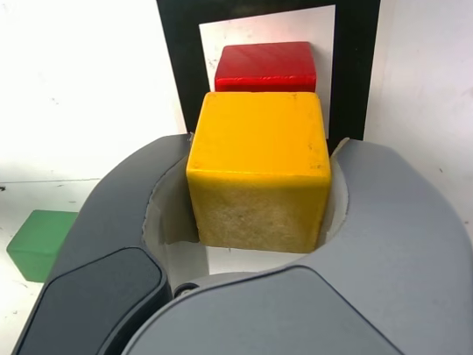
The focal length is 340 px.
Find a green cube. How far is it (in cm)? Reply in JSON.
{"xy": [45, 240], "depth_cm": 24.3}
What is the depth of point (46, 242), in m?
0.242
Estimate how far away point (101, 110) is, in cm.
20.1
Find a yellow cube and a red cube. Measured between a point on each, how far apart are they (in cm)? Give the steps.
Yellow cube: pixel (259, 164), depth: about 9.3 cm
Red cube: pixel (266, 67), depth: about 14.3 cm
Gap across the image: about 4.3 cm
Depth gap = 14.3 - 9.3 = 5.0 cm
Straight-line distance = sqrt(gap across the image^2 + depth gap^2) = sqrt(4.3^2 + 5.0^2) = 6.6 cm
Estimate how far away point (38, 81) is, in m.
0.196
